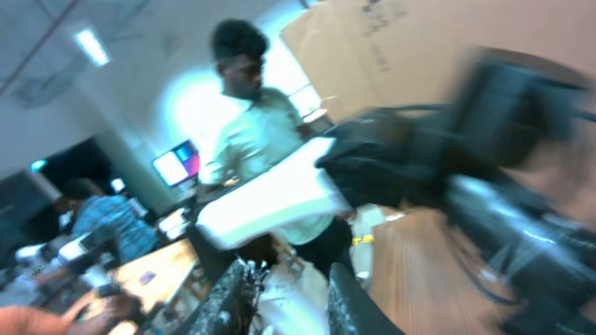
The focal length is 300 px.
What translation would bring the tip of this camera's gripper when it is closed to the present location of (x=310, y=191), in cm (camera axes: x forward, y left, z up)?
(16.1, -1.3, 1.4)

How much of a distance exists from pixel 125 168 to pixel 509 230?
3.821m

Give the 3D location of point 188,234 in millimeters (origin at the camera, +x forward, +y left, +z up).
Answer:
(347, 123, -78)

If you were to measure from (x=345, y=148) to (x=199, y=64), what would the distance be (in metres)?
3.133

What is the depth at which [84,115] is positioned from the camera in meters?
3.199

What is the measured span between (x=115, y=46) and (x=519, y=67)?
359.0cm

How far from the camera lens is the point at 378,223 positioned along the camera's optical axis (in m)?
1.004

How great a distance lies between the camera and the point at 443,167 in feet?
0.704

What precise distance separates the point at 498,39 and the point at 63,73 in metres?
3.693

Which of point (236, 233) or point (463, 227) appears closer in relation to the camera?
point (463, 227)

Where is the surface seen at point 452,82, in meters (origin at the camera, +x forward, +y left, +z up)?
(0.786, -0.410, 0.220)

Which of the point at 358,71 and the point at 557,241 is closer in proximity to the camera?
the point at 557,241

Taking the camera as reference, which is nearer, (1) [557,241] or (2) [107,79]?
(1) [557,241]

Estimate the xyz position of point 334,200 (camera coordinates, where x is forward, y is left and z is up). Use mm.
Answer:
(248, -32, -28)

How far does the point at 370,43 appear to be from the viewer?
2.579 ft

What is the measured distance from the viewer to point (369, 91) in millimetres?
835

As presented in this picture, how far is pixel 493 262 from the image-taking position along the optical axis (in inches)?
7.56

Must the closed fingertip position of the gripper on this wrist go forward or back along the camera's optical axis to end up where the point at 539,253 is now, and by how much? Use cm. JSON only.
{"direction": "forward", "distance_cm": 7.8}

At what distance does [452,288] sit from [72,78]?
373.7 centimetres

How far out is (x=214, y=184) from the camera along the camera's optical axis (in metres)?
0.947

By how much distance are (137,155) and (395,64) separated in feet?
10.770

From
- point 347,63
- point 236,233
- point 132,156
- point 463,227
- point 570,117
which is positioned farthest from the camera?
point 132,156

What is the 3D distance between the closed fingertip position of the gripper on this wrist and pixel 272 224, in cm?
20.7

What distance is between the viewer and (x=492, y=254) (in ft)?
0.633

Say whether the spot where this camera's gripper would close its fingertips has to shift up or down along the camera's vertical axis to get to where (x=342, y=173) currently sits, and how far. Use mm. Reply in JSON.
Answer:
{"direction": "up", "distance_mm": 29}

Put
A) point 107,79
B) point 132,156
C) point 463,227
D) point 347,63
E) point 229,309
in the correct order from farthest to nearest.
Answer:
point 132,156
point 107,79
point 347,63
point 463,227
point 229,309

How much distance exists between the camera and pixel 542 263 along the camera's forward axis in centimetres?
17.1
